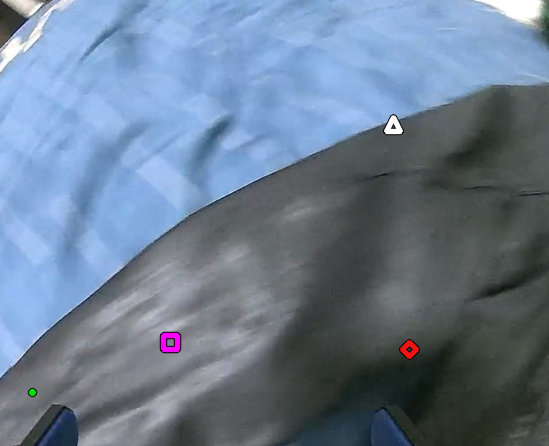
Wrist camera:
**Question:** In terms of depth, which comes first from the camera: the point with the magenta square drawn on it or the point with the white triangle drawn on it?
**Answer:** The point with the magenta square drawn on it is closer to the camera.

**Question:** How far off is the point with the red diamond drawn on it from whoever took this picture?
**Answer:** About 0.158 m from the camera.

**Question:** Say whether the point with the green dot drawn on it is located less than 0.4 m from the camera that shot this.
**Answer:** Yep

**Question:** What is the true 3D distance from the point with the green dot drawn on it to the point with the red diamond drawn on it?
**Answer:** About 0.213 m.

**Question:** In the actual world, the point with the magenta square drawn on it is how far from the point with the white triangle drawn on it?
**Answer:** Somewhere around 0.191 m.

